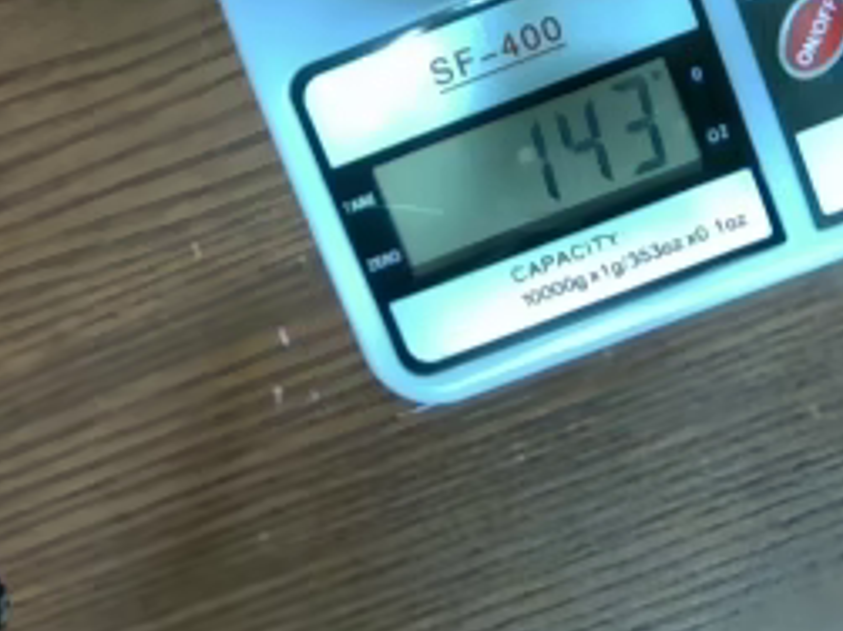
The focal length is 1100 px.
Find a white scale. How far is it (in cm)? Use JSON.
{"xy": [670, 58], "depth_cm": 17.9}
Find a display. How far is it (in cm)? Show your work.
Pixel: (596, 142)
Edge pixels: (393, 220), (682, 111)
Apparent span = sqrt((682 - 393)^2 + (220 - 111)^2) = 309 px
True span: about 5.1 cm
Depth = focal length * true span / apparent span = 1100 * 5.1 / 309 = 18.2 cm
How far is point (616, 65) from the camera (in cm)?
18.0
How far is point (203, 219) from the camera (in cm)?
20.3
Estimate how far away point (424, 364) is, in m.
0.186
